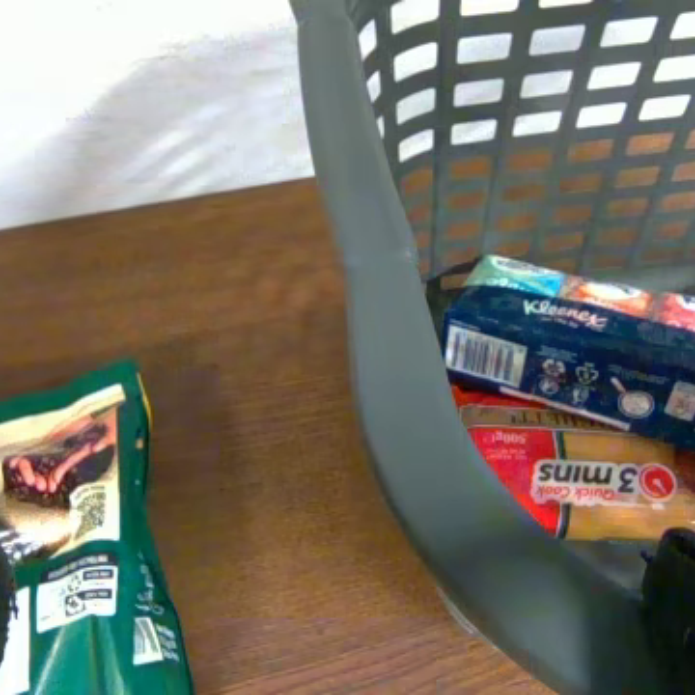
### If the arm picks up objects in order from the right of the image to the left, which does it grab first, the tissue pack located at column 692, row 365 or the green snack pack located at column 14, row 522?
the tissue pack

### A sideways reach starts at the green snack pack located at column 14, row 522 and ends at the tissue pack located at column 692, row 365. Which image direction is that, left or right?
right

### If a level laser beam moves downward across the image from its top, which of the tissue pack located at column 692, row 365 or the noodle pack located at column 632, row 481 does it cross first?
the tissue pack

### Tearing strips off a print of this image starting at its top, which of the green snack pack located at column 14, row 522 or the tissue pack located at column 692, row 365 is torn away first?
the tissue pack

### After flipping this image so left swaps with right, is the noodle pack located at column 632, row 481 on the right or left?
left

